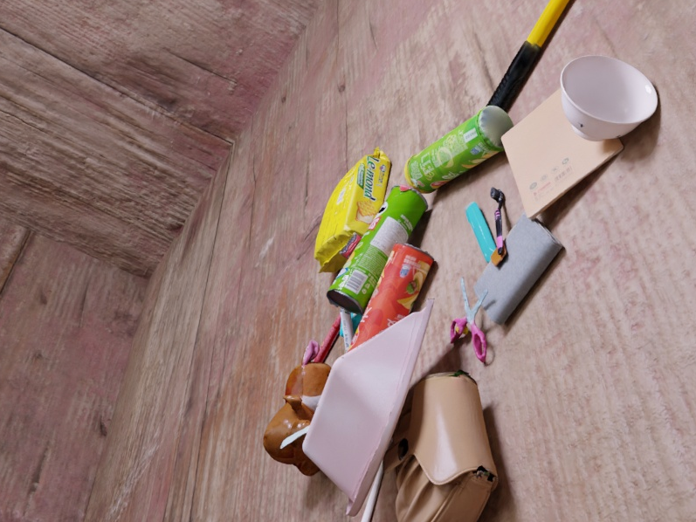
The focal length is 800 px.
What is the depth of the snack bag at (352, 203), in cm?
162.2
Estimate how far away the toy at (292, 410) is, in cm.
132.3
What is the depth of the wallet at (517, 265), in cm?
104.5
